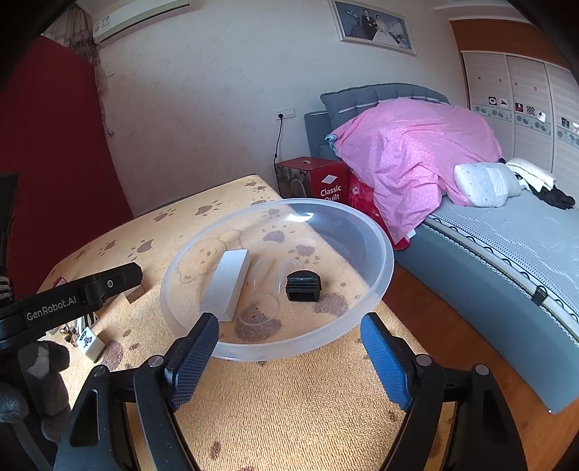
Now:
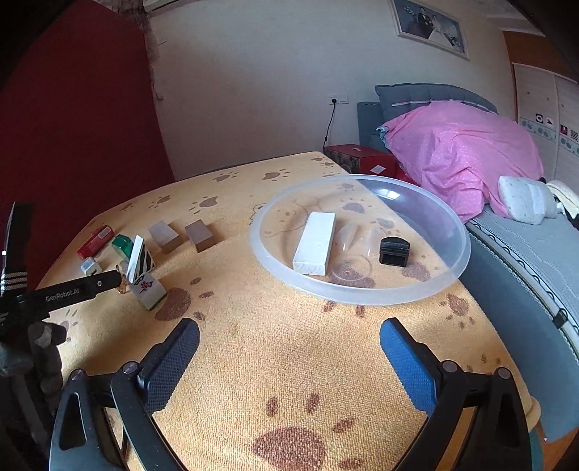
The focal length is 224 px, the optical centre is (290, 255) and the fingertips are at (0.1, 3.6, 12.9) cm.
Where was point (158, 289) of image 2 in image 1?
[97, 344]
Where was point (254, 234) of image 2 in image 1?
[166, 284]
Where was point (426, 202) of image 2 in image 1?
[348, 220]
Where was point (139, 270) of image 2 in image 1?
[85, 323]
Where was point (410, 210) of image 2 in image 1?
[333, 231]
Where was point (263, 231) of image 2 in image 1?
[182, 277]
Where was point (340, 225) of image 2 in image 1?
[255, 261]
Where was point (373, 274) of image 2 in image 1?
[281, 314]
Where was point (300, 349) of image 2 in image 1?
[204, 399]
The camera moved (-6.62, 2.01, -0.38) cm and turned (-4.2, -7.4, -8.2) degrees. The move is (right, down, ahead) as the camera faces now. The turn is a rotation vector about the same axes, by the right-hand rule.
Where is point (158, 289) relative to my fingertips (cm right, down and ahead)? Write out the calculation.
In image 1: (97, 344)
Lens distortion: too large to triangulate
Depth ≈ 19.9 cm
Right of the camera ≈ -13.6 cm
Down from the camera ≈ 3.5 cm
Offset = (right, down, depth) - fingertips = (-13.6, 3.5, 19.9) - (0.1, 3.6, 12.9) = (-13.7, -0.1, 7.0) cm
Between the fingers? no
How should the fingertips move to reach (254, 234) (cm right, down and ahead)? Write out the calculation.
In image 1: (166, 284)
Lens distortion: too large to triangulate
Depth ≈ 21.4 cm
Right of the camera = (x - centre x) * depth / focal length = (254 - 290) * 21.4 / 224 = -3.4 cm
Down from the camera = (y - centre y) * depth / focal length = (234 - 255) * 21.4 / 224 = -2.0 cm
Offset = (right, down, depth) - fingertips = (-3.4, -2.0, 21.4) - (0.1, 3.6, 12.9) = (-3.5, -5.6, 8.5) cm
Between the fingers? no
